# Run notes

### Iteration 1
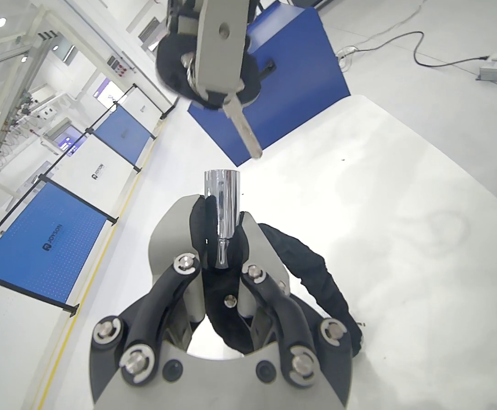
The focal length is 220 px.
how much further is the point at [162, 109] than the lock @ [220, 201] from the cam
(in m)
5.74 metres
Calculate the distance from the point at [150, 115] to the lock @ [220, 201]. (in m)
6.23 metres
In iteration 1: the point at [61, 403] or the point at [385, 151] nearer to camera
The point at [385, 151]

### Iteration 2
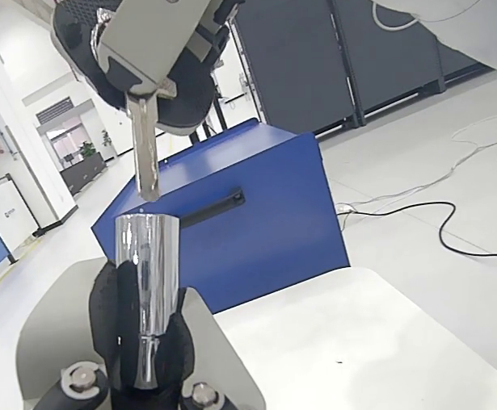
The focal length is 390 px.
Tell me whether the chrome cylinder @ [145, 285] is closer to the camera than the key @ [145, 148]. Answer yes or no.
Yes
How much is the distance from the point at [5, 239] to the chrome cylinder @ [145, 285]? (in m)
5.77 metres
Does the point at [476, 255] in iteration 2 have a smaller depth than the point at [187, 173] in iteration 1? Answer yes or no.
Yes
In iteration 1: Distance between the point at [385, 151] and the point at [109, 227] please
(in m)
3.65 metres
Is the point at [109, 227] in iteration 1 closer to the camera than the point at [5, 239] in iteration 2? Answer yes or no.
Yes
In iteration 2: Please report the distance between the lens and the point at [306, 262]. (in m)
0.73 metres
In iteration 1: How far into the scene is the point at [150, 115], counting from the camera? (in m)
5.36 metres
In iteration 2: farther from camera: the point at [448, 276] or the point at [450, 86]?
The point at [450, 86]
